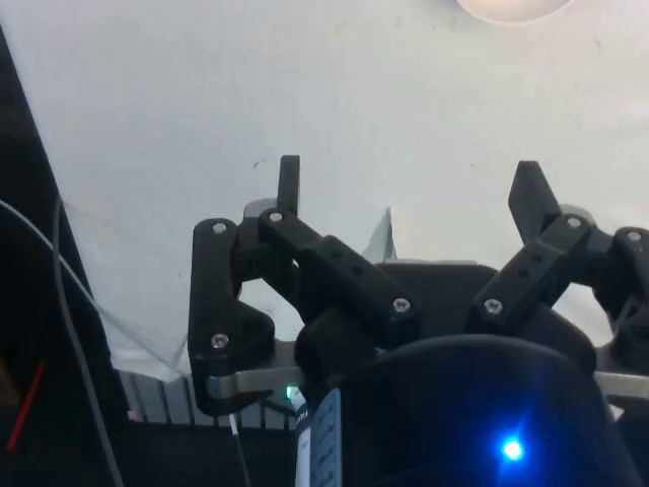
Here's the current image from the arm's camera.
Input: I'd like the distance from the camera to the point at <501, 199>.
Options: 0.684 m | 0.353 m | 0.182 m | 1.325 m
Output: 0.684 m
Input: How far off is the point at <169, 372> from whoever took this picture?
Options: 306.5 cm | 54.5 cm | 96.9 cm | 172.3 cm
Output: 96.9 cm
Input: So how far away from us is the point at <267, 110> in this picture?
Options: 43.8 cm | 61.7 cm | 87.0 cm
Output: 61.7 cm
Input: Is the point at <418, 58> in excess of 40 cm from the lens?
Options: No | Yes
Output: Yes
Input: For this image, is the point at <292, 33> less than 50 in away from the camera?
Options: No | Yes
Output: Yes
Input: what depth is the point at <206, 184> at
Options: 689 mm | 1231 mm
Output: 689 mm
